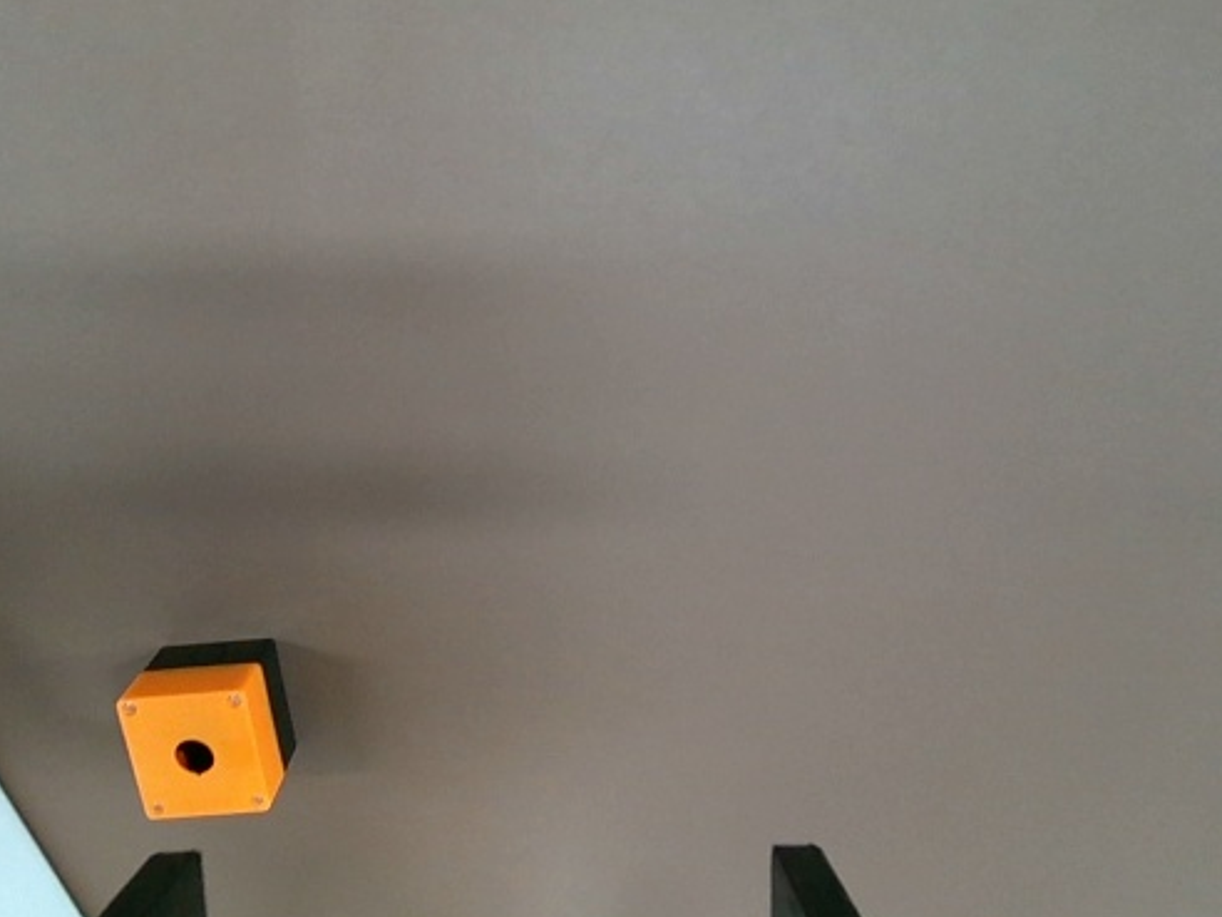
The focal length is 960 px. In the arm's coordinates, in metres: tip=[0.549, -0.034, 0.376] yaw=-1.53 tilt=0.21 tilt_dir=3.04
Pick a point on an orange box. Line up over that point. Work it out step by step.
Orange box: pixel (207, 731)
Going straight down, the gripper lands at: (545, 399)
Error right in the image ~ -0.186 m
Error up in the image ~ -0.174 m
Image right, in the arm's axes = (cos(yaw), sin(yaw)) = (cos(-1.53), sin(-1.53)) = (0.041, -0.999)
Image up, in the arm's axes = (-sin(yaw), cos(yaw)) = (0.999, 0.041)
Move = error right * image right + error up * image up = -0.186 * (0.041, -0.999) + (-0.174) * (0.999, 0.041) = (-0.181, 0.179) m
Target = tip + move = (0.549, -0.034) + (-0.181, 0.179) = (0.368, 0.145) m
Length of the move = sqrt((-0.181)**2 + 0.179**2) = 0.255 m
Lined up before the move (within 0.02 m)? 0.255 >= 0.02, so no
